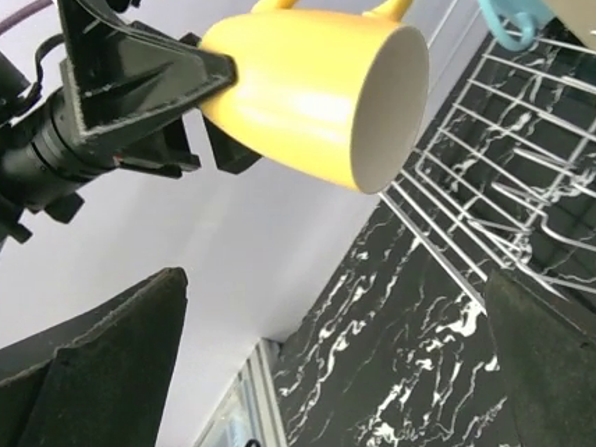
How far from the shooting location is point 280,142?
0.254m

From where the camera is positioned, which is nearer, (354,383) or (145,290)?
(145,290)

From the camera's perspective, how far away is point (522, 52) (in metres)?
0.533

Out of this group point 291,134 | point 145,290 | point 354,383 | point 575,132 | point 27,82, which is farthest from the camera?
point 354,383

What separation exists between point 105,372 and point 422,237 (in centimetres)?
47.4

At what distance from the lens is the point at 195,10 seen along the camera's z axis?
0.596m

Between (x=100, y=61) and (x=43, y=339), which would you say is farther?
(x=100, y=61)

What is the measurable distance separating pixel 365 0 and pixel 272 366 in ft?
1.652

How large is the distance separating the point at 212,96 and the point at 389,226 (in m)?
0.409

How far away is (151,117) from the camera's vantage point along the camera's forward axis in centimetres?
26.6

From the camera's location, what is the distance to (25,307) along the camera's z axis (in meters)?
0.733

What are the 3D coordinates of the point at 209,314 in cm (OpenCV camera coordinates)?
(-12.6, 13.0, 80.3)

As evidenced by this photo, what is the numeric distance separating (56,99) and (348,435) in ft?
1.397

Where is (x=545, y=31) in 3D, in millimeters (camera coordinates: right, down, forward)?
(245, -191, 516)

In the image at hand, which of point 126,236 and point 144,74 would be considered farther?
point 126,236

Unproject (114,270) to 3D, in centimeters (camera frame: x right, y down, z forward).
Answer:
(-23.8, 6.2, 73.5)

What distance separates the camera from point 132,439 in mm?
115

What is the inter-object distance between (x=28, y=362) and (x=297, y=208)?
2.172 feet

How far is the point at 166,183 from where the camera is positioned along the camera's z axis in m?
0.690

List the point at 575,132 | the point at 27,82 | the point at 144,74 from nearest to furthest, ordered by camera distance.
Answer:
1. the point at 144,74
2. the point at 27,82
3. the point at 575,132

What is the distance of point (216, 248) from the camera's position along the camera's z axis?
752 mm

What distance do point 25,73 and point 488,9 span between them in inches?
18.51

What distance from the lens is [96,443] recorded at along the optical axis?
0.324 ft
